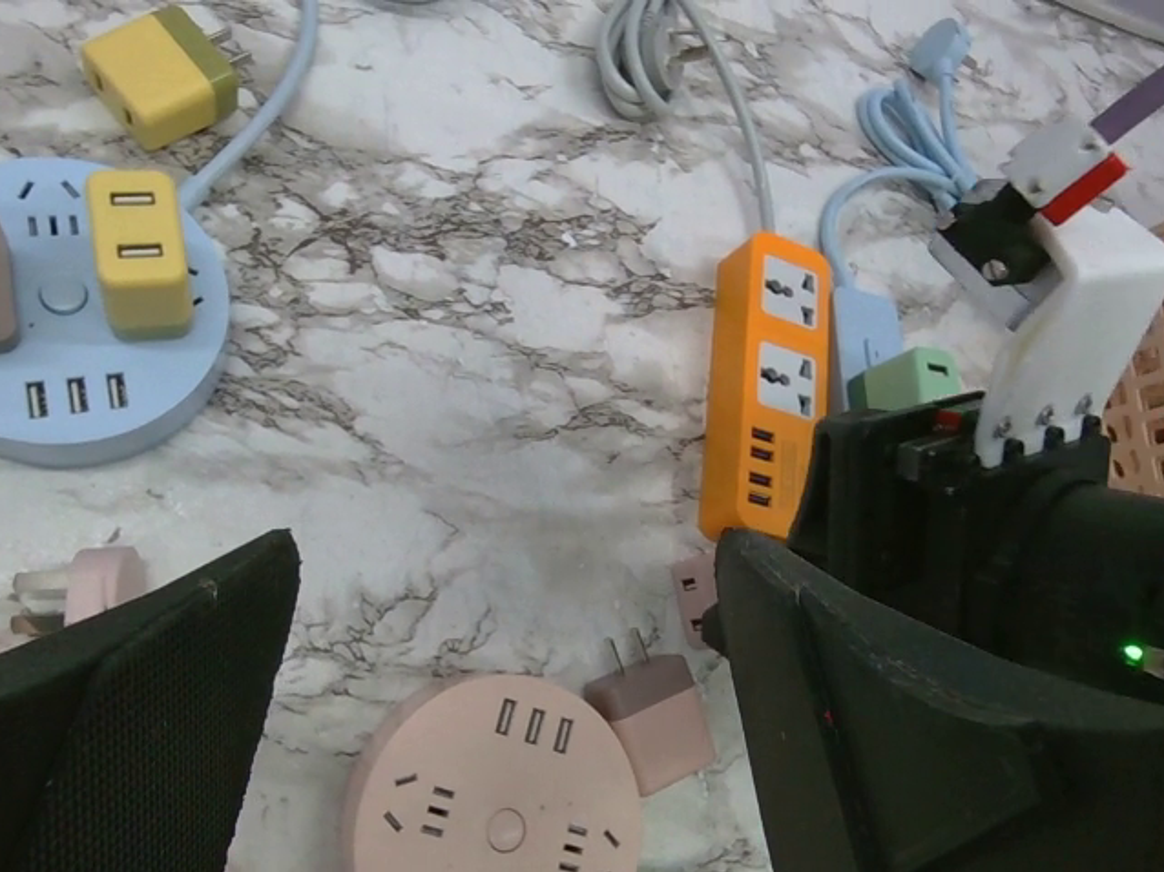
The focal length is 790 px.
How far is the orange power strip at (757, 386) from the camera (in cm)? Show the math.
Real span ≈ 5.7 cm
Endpoints: (710, 383), (826, 391)
Span in pixels = √((826 - 710)² + (391 - 383)²) = 116 px
Distance = focal length × real span / span in pixels = 790 × 5.7 / 116 = 38.8 cm
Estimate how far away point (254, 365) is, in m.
0.32
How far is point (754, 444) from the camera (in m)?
0.36
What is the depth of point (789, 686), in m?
0.11
